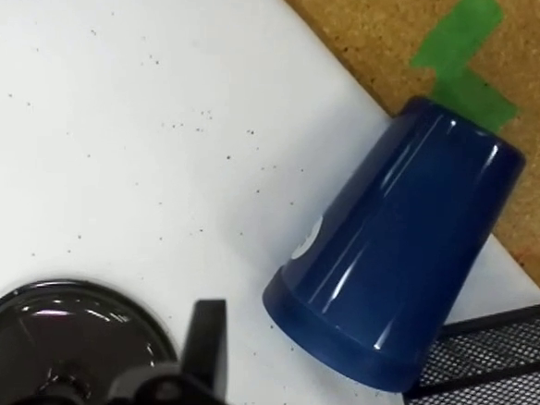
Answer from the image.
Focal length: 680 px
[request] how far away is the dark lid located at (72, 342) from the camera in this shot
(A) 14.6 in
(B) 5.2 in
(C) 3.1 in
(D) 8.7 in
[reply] A
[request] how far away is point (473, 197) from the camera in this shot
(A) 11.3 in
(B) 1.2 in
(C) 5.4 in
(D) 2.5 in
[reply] A
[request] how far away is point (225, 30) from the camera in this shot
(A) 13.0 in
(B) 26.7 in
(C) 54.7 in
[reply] A
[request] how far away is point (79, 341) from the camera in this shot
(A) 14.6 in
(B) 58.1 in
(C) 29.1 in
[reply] A
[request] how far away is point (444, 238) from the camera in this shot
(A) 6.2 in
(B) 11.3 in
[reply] B
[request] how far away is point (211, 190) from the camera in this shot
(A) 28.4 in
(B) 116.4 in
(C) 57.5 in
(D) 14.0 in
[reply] D
